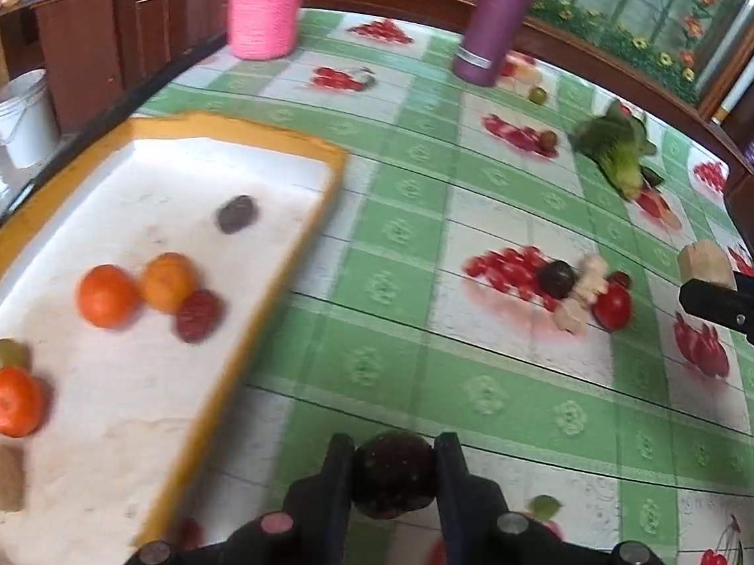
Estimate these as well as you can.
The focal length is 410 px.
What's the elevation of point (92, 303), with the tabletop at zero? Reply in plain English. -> Relative to the tabletop, the height of point (92, 303) is 2.5 cm.
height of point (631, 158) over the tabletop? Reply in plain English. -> Point (631, 158) is 3.9 cm above the tabletop.
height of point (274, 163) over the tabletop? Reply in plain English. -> Measured up from the tabletop, point (274, 163) is at 1.8 cm.
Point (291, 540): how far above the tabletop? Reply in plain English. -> Measured up from the tabletop, point (291, 540) is at 10.6 cm.
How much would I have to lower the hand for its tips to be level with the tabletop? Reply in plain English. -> The tool tip's height over the tabletop is 6.0 cm.
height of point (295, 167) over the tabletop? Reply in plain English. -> Point (295, 167) is 2.0 cm above the tabletop.
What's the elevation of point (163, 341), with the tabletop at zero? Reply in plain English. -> Relative to the tabletop, the height of point (163, 341) is 0.0 cm.
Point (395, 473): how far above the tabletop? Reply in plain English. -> Point (395, 473) is 8.1 cm above the tabletop.
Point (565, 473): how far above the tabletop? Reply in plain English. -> Relative to the tabletop, the height of point (565, 473) is 0.0 cm.
